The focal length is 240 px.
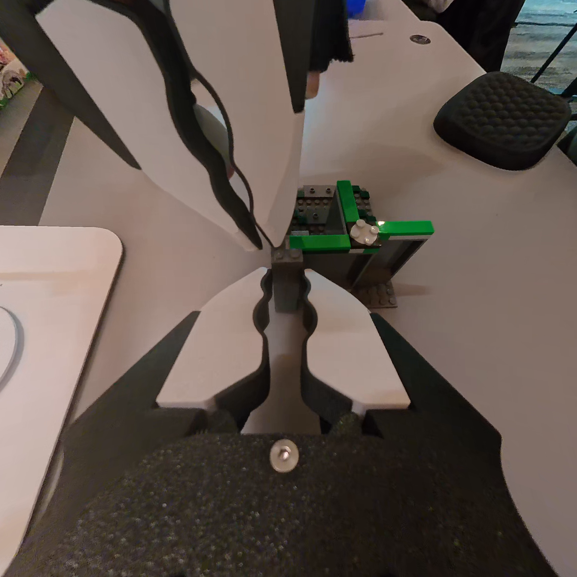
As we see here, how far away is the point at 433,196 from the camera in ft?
0.823

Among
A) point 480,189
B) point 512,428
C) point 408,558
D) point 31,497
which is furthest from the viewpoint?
point 480,189

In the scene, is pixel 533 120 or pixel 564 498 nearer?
pixel 564 498

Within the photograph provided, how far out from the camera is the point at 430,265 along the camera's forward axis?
21.3 centimetres

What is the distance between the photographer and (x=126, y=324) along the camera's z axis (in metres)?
0.177

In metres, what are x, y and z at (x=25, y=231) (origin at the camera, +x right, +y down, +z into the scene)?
(-0.221, -0.048, 0.203)

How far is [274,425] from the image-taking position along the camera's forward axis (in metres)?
0.153

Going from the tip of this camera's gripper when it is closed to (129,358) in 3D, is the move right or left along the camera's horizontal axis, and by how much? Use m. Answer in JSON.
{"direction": "left", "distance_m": 0.108}

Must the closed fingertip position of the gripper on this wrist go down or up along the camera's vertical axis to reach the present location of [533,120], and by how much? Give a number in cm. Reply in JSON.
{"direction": "up", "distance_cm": 18.9}

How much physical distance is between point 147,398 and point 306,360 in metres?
0.044

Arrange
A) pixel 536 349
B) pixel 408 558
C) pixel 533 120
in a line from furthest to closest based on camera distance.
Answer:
pixel 533 120, pixel 536 349, pixel 408 558

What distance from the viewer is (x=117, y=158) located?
0.253 metres

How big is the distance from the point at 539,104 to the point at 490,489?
0.460 meters

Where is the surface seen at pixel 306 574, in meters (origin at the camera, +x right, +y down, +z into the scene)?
(0.003, 0.042, 0.036)

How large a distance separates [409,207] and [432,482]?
248mm

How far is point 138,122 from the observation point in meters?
0.079

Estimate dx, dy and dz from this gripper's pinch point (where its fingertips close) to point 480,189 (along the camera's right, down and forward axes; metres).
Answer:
(0.207, -0.097, 0.115)

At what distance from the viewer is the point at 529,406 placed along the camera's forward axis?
0.165 m

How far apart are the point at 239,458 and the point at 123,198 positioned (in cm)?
26.2

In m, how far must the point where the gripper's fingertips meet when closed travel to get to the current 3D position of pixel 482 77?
0.421

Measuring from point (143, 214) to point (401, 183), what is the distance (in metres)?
0.259

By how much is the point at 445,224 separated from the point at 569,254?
0.374ft

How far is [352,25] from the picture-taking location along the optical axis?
42.8cm

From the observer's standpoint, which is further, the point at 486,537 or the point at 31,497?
the point at 31,497

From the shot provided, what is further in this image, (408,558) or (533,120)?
(533,120)

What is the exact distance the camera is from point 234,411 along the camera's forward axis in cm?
6.9

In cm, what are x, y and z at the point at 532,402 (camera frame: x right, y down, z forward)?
(16.8, 7.9, 16.7)
